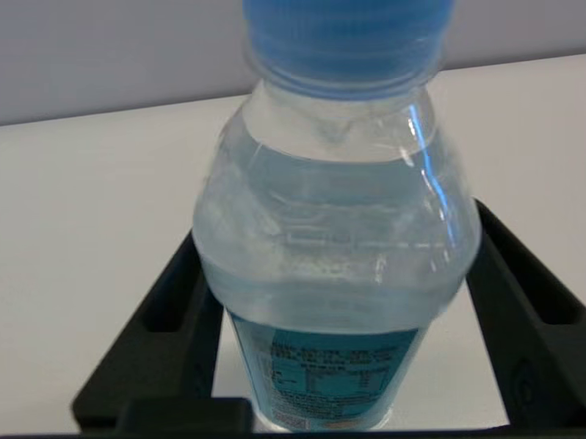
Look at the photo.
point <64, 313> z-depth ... 21.1 cm.
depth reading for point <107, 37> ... 30.1 cm.
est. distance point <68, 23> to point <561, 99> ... 41.0 cm.
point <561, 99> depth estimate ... 34.5 cm.
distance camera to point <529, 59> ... 39.2 cm.
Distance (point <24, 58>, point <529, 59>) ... 45.2 cm.
